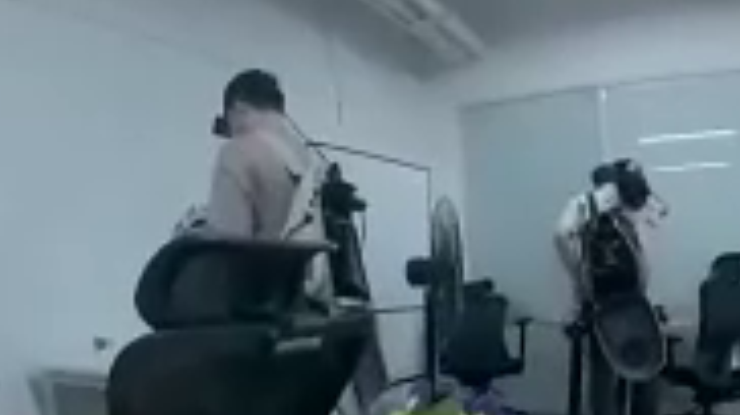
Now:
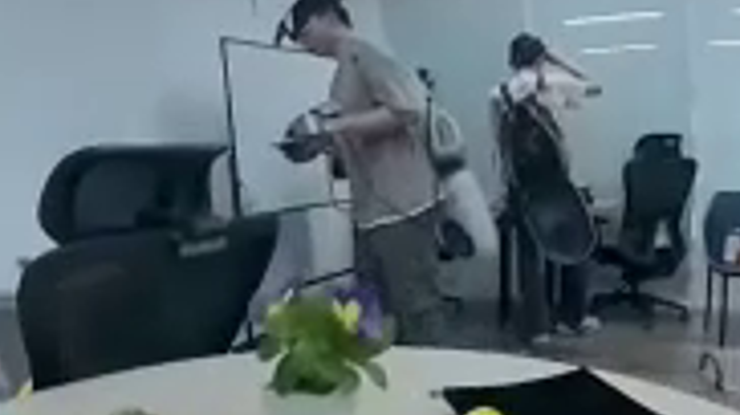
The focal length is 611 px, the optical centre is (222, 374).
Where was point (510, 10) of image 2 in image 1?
[587, 126]
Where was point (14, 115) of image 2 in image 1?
[106, 200]
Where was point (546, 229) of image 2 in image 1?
[618, 344]
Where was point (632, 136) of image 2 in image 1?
[708, 255]
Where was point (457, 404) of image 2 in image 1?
out of view
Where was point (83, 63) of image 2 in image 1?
[173, 154]
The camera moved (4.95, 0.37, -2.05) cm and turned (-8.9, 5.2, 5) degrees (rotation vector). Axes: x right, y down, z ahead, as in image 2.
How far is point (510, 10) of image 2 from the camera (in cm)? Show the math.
Same point in image 1: (587, 126)
Lens distortion: too large to triangulate
Estimated depth ~ 365.0 cm
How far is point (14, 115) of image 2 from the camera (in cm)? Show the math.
Same point in image 1: (106, 200)
Lens distortion: too large to triangulate
Estimated depth ~ 225.9 cm
